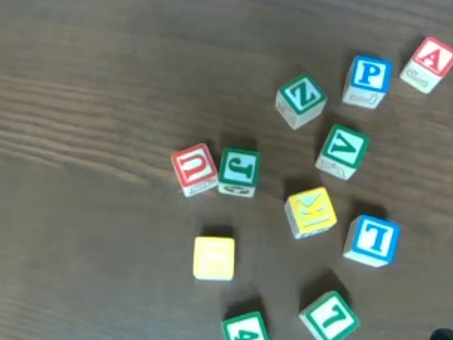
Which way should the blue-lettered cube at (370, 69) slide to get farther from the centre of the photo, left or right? right
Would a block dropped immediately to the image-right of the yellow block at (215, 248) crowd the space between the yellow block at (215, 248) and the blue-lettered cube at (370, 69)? yes
